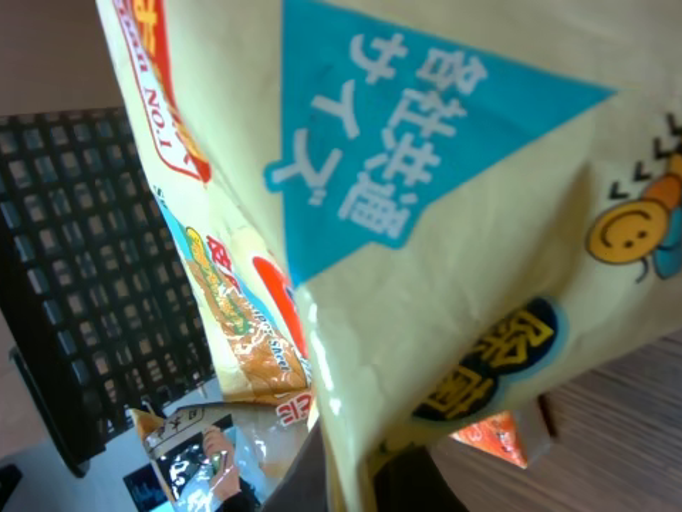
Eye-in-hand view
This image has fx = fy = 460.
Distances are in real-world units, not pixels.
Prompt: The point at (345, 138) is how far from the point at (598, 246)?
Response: roughly 2.0 inches

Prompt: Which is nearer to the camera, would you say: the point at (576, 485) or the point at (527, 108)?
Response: the point at (527, 108)

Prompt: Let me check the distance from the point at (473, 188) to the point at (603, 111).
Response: roughly 1.0 inches

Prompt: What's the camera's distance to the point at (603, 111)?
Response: roughly 3.1 inches

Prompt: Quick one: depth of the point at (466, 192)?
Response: roughly 3.1 inches

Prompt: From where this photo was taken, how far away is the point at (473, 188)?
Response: roughly 3.1 inches

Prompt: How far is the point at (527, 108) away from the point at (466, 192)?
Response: roughly 0.7 inches

